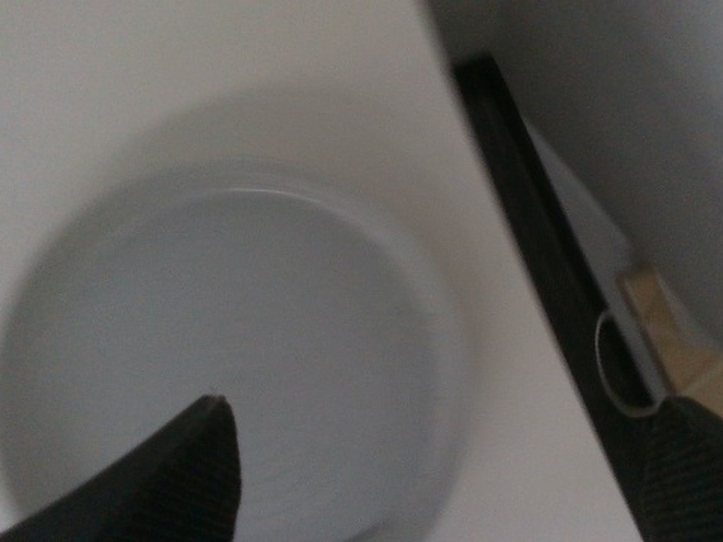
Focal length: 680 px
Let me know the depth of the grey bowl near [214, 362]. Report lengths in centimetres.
The depth is 28.6 centimetres.
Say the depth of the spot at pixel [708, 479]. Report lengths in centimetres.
The spot at pixel [708, 479] sits about 9.3 centimetres away.
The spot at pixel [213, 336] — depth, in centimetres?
It's about 28.6 centimetres away.
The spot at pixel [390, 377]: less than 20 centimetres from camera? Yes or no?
no
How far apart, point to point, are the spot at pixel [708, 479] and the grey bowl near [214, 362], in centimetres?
Roughly 22.1 centimetres.
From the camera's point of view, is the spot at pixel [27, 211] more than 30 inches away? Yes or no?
no
